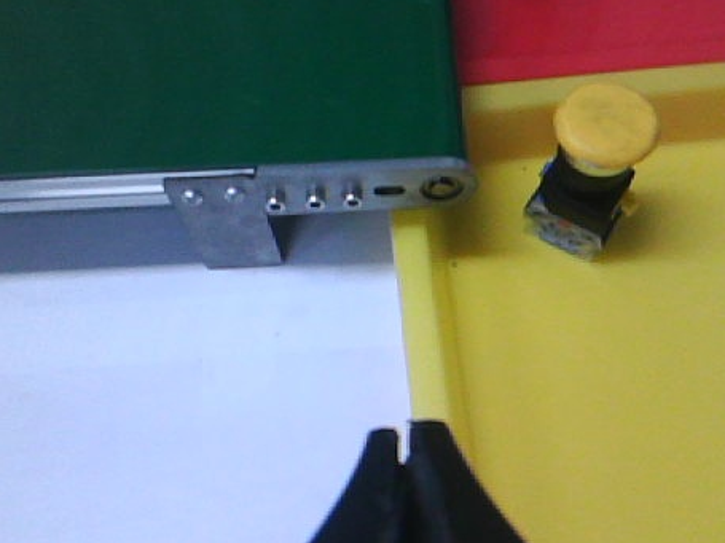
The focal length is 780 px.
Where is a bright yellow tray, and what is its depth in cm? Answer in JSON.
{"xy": [684, 410], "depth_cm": 31.0}
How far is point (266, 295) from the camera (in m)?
0.339
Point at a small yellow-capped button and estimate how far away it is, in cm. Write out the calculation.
Pixel: (606, 123)
Edge pixels: (555, 128), (657, 128)
Apparent size = 657 - 555 = 102 px
Actual size ≈ 3.5 cm
Distance = focal length · actual size / apparent size = 780 · 3.5 / 102 = 26.8 cm
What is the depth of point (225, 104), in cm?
29.7
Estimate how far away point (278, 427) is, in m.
0.312
